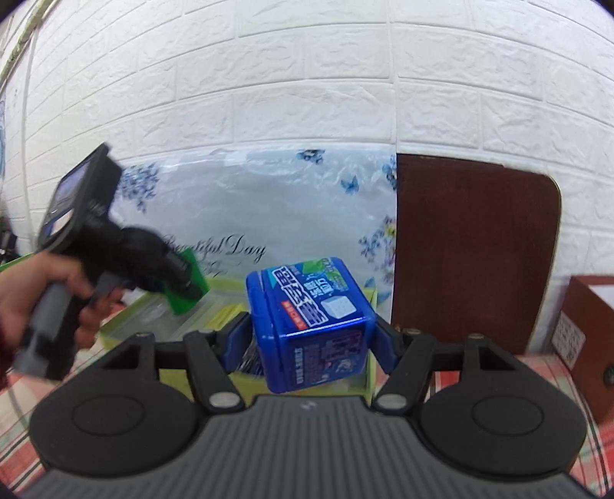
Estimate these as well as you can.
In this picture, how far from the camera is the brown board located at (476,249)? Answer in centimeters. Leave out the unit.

28.0

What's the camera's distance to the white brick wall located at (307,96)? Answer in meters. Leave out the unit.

0.303

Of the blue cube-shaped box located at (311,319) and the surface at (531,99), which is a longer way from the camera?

surface at (531,99)

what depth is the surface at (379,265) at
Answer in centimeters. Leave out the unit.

31.5

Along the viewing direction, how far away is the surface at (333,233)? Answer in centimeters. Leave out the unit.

31.8

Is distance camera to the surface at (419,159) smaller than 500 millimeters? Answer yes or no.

yes

